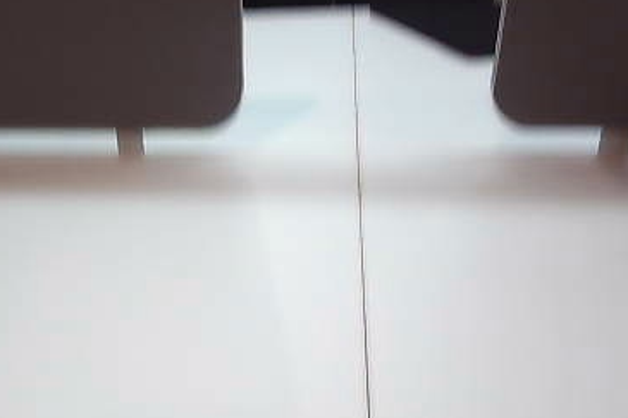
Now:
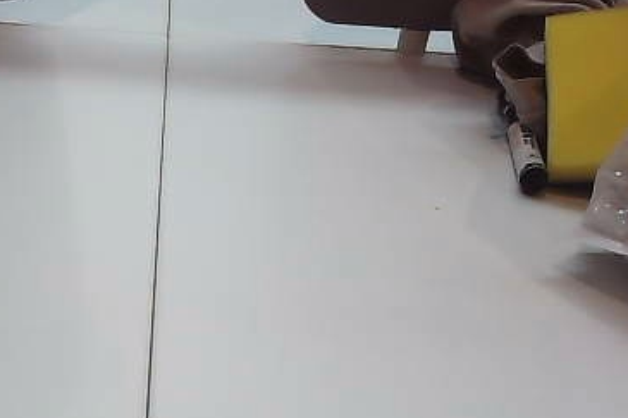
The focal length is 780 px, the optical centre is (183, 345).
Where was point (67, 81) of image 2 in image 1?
[265, 203]
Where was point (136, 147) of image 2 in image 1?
[335, 263]
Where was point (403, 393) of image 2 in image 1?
out of view
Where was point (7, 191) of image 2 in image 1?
[217, 310]
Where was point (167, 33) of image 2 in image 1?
[357, 151]
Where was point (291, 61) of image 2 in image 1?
[485, 170]
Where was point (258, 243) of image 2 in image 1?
[468, 357]
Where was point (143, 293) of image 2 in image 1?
[353, 408]
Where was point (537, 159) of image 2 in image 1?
out of view
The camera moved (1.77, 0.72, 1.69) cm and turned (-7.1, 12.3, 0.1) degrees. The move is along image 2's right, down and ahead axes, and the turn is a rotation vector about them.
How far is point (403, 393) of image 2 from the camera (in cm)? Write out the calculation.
Same point in image 1: out of view, so can't triangulate
Estimated depth ≈ 30.8 cm
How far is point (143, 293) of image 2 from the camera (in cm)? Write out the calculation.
Same point in image 1: (353, 408)
Lens distortion: small
With the camera's turn undone = (353, 408) rotated by (7.1, -12.3, -0.1) degrees = (183, 310)
Disparity in x = 183 - 143 = 40 px
Pixels from centre = 183 - 183 = 0 px
Depth = (focal length · move right - pixels from centre · move ahead) / disparity = (780 · 1.77 - 0 · 1.69) / 40 = (1380.6 - 0) / 40 = 1380.6 / 40 = 34.5 cm
